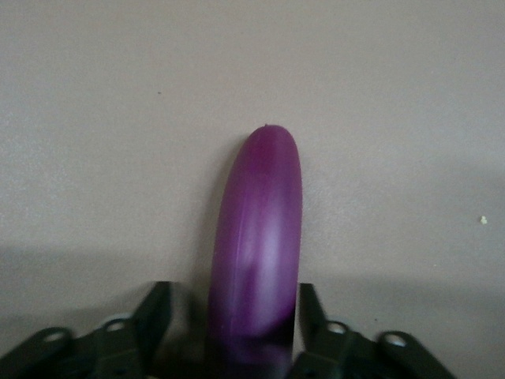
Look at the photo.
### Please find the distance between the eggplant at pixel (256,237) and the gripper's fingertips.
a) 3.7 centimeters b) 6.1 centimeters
b)

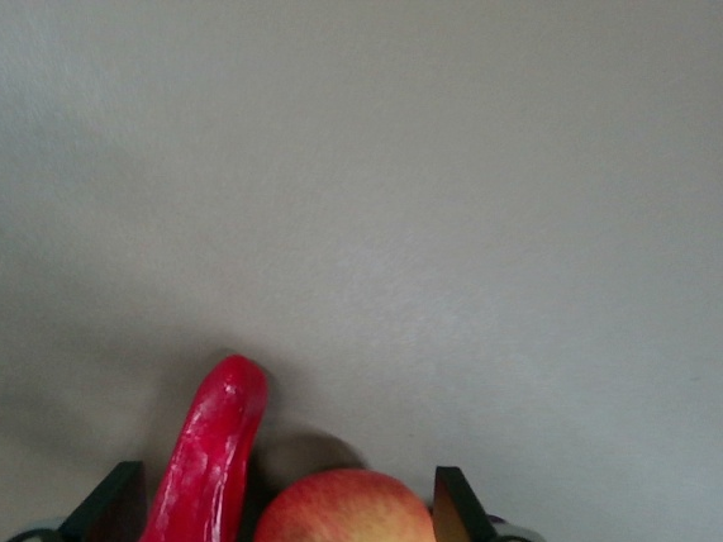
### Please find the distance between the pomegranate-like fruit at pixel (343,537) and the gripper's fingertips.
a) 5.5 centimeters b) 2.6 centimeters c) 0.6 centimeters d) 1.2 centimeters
b)

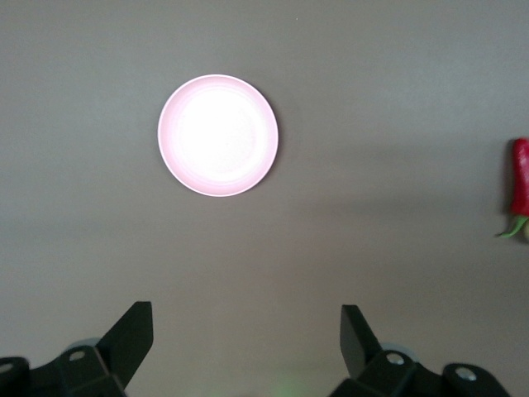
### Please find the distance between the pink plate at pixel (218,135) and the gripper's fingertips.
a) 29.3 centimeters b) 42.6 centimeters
b)

